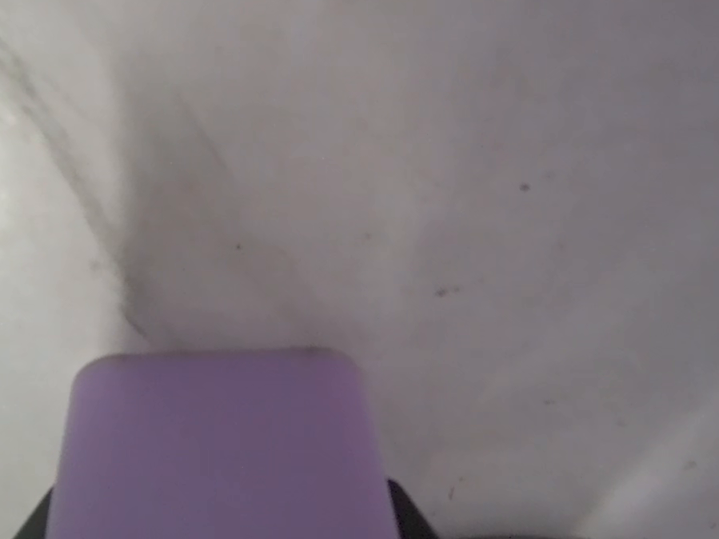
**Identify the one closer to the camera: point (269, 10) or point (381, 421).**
Point (269, 10).

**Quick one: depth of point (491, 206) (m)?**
0.073 m.

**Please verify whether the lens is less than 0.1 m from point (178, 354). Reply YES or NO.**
YES.

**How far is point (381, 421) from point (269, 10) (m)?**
0.071 m.

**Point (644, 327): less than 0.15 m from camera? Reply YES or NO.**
YES.

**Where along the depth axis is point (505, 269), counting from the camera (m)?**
0.081 m.

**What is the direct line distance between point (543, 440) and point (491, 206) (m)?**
0.057 m.

